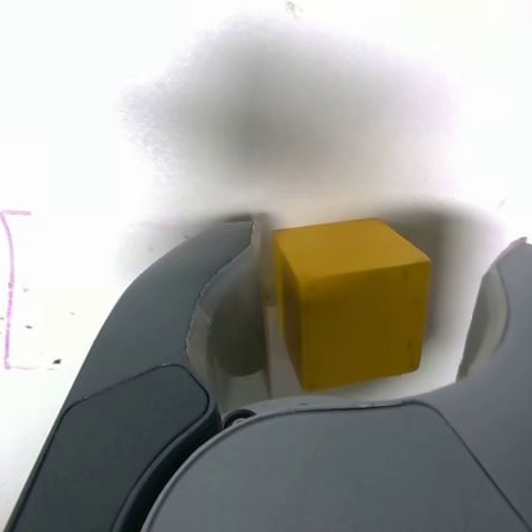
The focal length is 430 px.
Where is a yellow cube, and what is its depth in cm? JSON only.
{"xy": [353, 298], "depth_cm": 11.9}
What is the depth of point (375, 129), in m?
0.141
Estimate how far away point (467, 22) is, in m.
0.131
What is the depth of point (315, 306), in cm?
11.8
